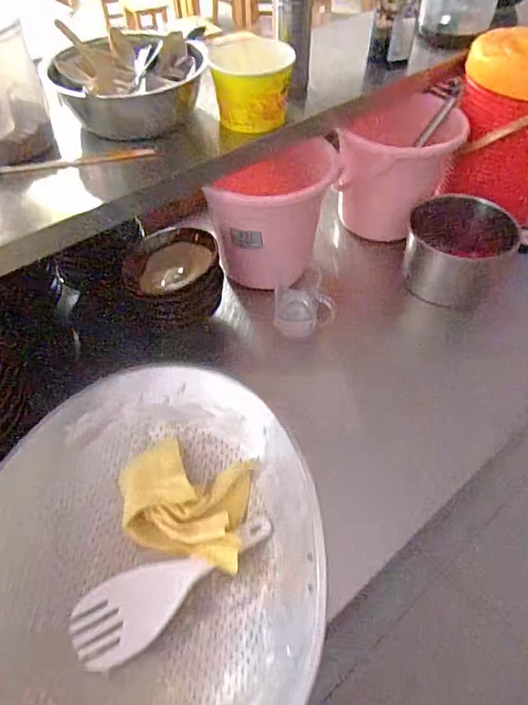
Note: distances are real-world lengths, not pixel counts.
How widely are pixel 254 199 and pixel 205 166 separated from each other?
0.326 ft

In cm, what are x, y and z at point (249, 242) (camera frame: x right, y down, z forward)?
(-2.7, -20.1, 88.5)

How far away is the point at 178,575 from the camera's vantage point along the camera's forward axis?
585mm

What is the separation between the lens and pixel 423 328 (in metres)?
0.94

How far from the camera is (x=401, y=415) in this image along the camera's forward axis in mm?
937

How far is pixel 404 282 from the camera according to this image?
954mm

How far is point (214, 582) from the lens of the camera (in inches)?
23.80

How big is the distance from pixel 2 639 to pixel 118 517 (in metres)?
0.18

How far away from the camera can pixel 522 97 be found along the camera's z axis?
0.91 metres

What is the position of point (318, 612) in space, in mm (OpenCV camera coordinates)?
(56, 267, 499)

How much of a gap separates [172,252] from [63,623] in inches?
21.71

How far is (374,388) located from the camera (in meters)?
0.94

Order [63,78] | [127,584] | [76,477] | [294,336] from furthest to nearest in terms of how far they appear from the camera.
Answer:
[294,336]
[63,78]
[76,477]
[127,584]

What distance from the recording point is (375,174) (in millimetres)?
908

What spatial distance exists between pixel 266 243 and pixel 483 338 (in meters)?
0.45

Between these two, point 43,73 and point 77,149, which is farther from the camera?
point 77,149

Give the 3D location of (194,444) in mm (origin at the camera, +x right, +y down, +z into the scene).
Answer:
(-102, 134, 710)

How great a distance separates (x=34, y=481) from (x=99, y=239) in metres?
0.37

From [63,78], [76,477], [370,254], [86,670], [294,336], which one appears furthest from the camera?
[370,254]

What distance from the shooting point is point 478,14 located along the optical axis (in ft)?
3.35

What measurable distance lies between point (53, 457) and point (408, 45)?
0.93 metres

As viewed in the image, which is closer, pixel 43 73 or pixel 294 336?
pixel 43 73
